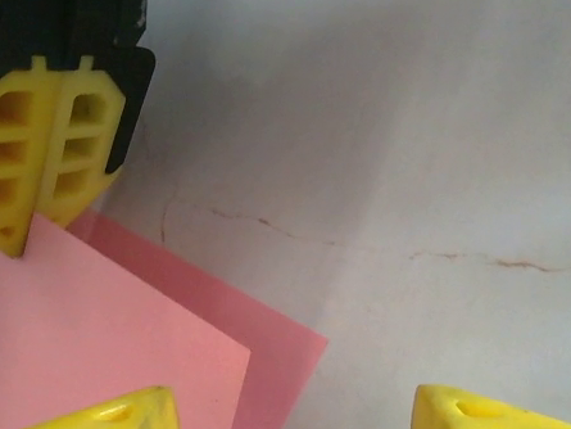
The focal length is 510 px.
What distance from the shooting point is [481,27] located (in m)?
0.172

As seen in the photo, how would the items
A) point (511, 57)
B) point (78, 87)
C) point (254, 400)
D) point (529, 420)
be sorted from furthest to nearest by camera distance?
point (511, 57)
point (254, 400)
point (78, 87)
point (529, 420)

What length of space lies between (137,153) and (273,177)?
0.174 ft

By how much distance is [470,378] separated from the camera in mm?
133

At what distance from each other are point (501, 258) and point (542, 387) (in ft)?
0.116

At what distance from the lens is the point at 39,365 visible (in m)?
0.140

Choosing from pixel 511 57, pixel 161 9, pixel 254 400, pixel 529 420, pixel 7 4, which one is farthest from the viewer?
pixel 161 9

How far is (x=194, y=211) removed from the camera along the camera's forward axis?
17.0 cm

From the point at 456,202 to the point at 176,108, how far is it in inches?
4.11

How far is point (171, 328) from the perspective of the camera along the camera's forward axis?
118mm

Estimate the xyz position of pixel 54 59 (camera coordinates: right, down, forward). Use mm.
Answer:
(-51, -34, 110)

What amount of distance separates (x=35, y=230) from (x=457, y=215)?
12.0 centimetres

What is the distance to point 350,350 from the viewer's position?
143 millimetres

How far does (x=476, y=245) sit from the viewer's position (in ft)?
0.478

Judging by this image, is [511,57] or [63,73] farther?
[511,57]

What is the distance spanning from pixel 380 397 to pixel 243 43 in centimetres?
13.4

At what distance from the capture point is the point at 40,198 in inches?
5.21

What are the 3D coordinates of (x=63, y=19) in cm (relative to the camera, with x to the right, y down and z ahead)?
(-4.8, -4.2, 10.8)

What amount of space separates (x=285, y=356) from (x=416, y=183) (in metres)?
0.066

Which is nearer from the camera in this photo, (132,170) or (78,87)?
(78,87)

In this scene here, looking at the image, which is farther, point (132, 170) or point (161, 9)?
point (161, 9)

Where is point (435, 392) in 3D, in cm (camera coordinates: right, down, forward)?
(2.6, 3.0, 8.5)

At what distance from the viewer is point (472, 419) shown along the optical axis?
2.94 inches
